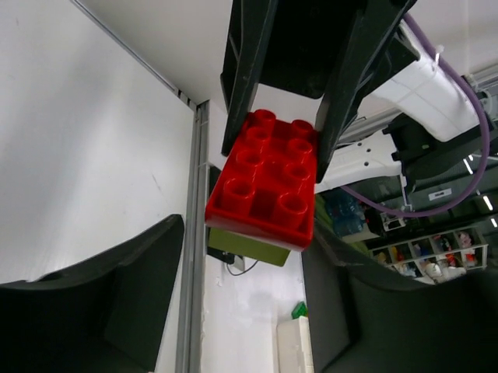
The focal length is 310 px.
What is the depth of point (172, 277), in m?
0.111
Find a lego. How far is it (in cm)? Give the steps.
Location: (261, 198)
Edges: (226, 165), (313, 189)
Apparent size = √((313 - 226)² + (189 - 165)²) = 90 px
Physical size ≈ 3.0 cm
Depth = focal length · physical size / apparent size = 310 · 3.0 / 90 = 10.3 cm
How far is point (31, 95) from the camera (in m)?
0.361
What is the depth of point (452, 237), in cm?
418.4
